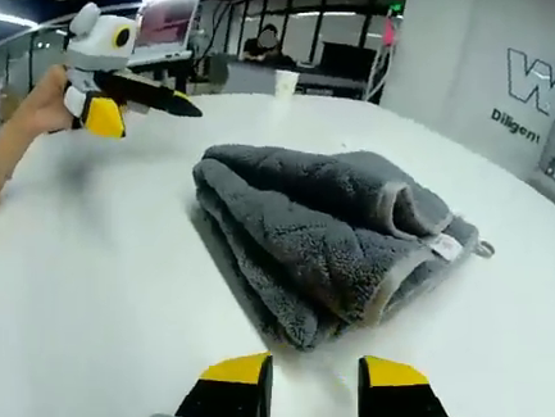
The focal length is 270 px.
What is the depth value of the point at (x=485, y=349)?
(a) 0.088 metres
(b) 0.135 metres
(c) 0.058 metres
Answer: b
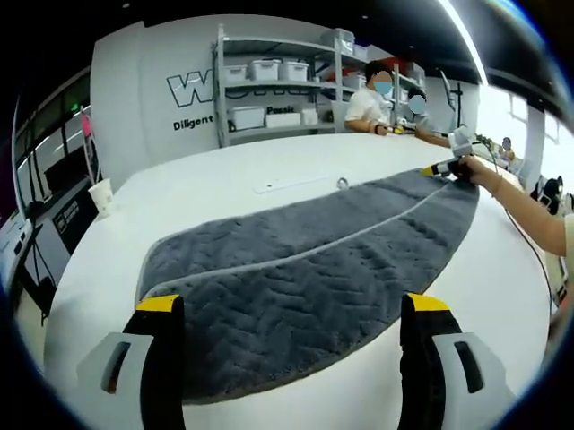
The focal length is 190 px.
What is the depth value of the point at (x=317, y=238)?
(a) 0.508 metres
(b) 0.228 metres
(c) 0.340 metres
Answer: b
